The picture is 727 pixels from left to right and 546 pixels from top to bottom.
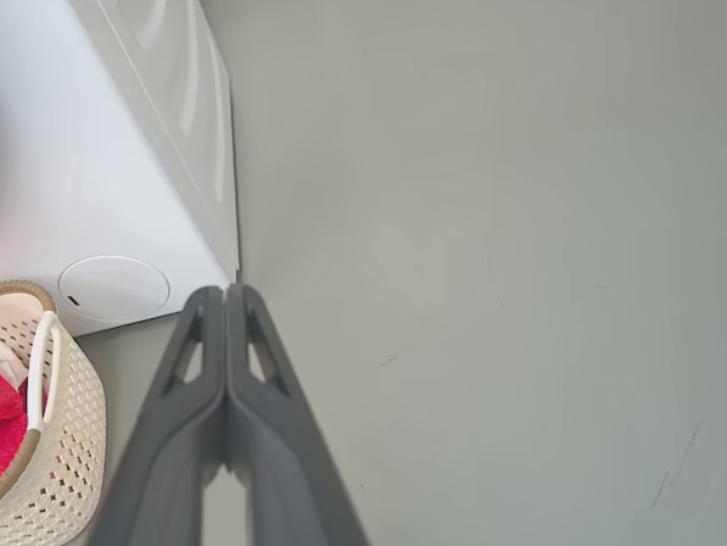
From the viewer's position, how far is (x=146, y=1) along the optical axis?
0.478m

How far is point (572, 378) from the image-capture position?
461 millimetres

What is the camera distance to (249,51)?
0.858m

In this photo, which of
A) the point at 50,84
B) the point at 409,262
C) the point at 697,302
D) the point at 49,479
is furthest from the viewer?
the point at 409,262

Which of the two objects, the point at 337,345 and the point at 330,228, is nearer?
the point at 337,345

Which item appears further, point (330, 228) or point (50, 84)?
point (330, 228)

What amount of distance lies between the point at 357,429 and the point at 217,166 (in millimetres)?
284

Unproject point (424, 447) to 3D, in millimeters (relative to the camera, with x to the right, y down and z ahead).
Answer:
(39, 120, 451)

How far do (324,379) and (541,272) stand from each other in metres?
0.189

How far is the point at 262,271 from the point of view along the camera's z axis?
585 mm

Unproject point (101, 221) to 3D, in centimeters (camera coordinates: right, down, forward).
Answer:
(-20.7, -3.9, 44.8)

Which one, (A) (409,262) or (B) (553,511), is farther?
(A) (409,262)

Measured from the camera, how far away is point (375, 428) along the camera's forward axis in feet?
1.531

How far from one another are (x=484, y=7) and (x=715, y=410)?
1.792 feet

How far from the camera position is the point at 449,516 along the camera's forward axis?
42.0 cm

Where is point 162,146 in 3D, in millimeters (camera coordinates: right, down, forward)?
(-150, -95, 431)

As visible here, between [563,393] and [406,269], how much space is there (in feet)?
0.511

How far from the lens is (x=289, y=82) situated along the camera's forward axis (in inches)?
30.72

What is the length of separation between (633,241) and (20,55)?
46.8 centimetres

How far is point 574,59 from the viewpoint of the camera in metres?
0.673

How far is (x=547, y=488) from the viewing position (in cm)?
42.1

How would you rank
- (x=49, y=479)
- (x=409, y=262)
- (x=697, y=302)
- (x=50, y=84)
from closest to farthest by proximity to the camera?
(x=50, y=84) → (x=49, y=479) → (x=697, y=302) → (x=409, y=262)
